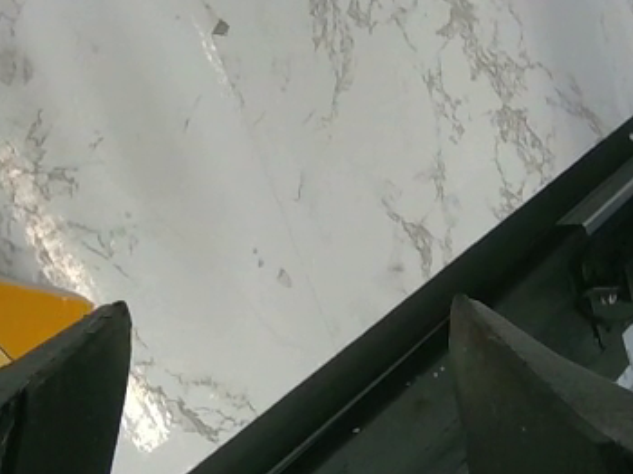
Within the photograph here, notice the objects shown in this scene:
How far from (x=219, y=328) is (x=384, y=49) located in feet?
0.51

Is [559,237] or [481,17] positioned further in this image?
[559,237]

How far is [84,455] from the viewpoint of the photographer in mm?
115

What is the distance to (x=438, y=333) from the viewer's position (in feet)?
1.27

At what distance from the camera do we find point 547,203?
448 mm

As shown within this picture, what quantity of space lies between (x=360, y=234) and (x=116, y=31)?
0.474ft

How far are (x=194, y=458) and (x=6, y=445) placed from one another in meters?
0.21

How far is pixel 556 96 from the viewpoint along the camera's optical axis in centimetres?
43.3

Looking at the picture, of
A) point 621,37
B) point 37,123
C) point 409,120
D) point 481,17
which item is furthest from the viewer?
point 621,37

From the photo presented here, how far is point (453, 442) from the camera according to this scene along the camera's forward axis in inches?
14.93

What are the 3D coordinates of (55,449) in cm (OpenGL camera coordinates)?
(-3.8, -3.1, -10.1)

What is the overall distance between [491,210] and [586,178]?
12.1 cm

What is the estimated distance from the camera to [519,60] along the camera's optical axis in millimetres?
409

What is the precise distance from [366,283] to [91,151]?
5.77 inches

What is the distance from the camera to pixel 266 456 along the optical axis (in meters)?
0.32

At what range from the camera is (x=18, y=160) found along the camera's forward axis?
23.8 centimetres

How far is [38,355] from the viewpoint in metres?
0.11

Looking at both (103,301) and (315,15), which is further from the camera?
(315,15)

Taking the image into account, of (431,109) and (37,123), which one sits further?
(431,109)

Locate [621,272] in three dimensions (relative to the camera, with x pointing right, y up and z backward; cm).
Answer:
(19.8, -2.3, -46.6)

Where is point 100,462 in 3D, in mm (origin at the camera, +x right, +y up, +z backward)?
(-38, -40, -124)

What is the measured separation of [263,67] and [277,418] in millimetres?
153

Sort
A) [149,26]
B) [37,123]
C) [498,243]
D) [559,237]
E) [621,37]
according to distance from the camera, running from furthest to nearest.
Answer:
[621,37], [559,237], [498,243], [149,26], [37,123]
